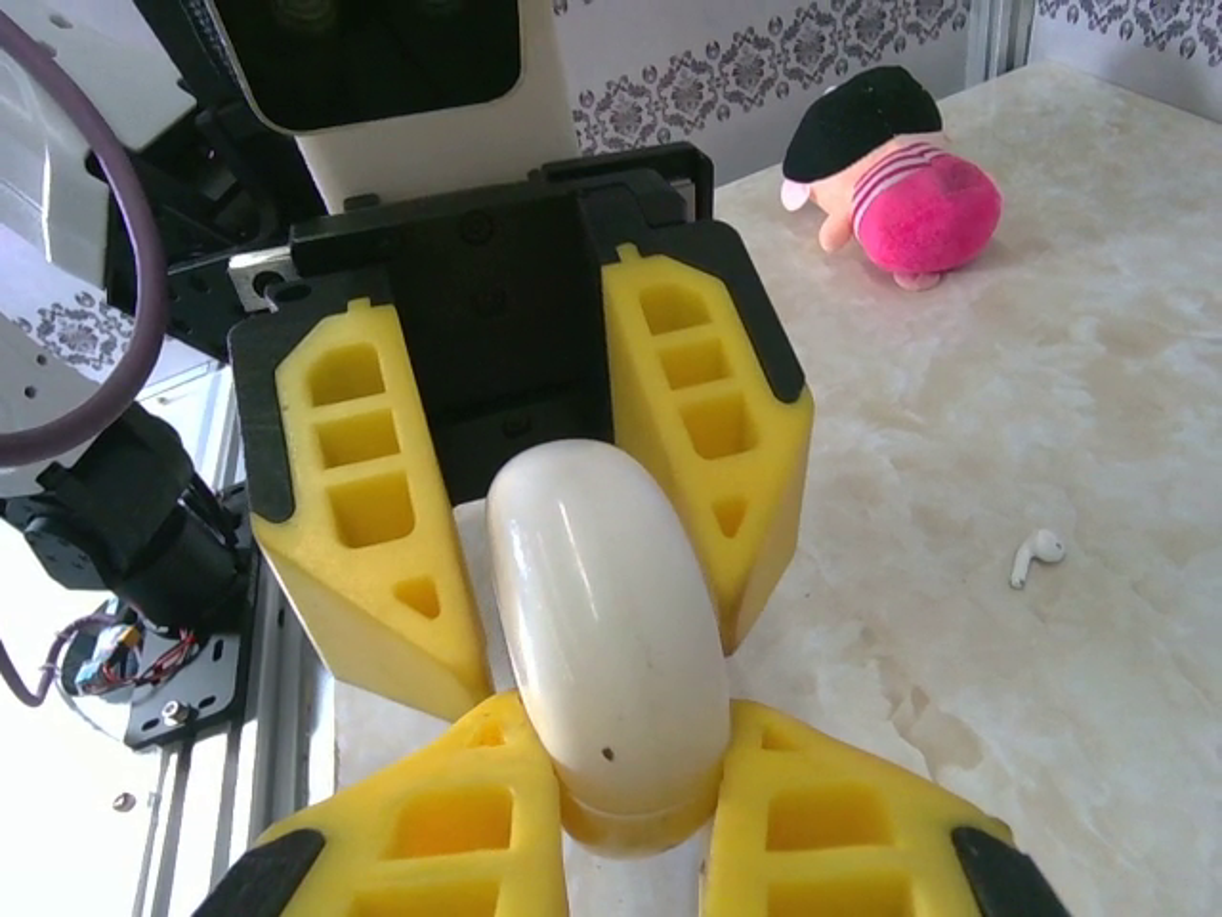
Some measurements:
Q: With y measured downward from the top of the image, whose center has the lower y number, the tiny white earbud at pixel x=1045, y=545 or the pink plush toy?
A: the pink plush toy
Q: Suppose the pink plush toy gets bumped leftward in the photo. Does that move it toward the centre?
A: yes
Q: If a function returns true when its first argument is farther from the camera, does `check(the tiny white earbud at pixel x=1045, y=545, the pink plush toy)` return true?
A: no
